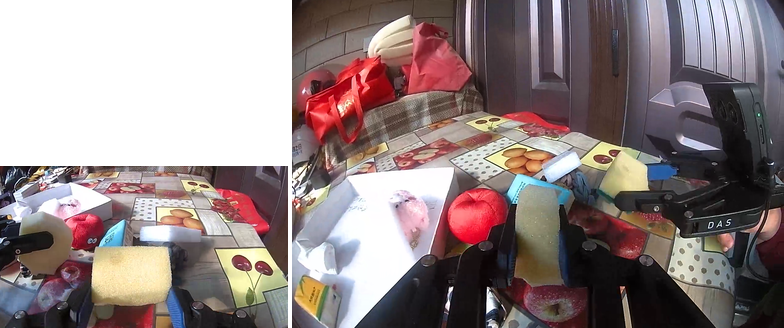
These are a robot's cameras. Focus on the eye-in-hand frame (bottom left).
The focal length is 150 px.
How about the yellow sponge at pixel (x=131, y=275), does it exceed 0.97 inches across?
Answer:
Yes.
